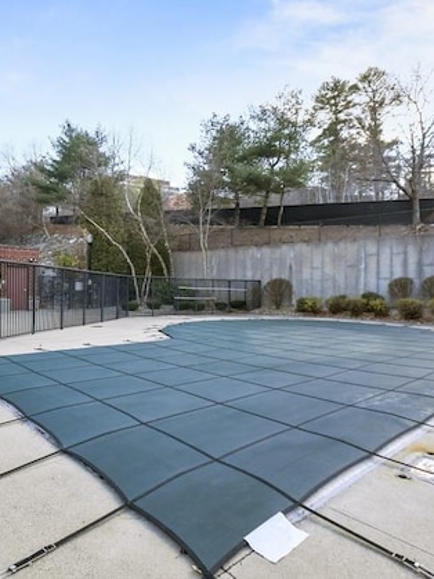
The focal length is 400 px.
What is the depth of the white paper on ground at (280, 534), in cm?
177.1
